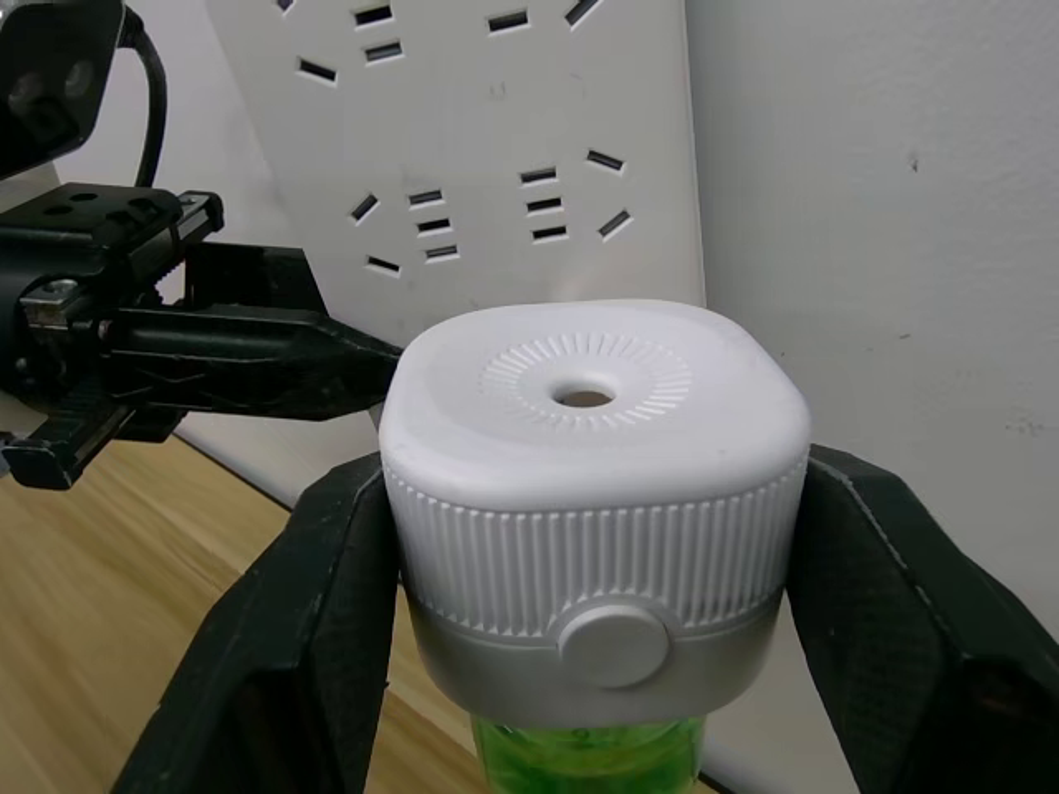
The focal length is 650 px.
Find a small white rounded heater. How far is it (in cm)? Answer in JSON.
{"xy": [596, 480], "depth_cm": 7.0}
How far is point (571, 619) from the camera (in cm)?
7.5
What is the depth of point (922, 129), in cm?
15.3
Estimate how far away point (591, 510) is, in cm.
7.0
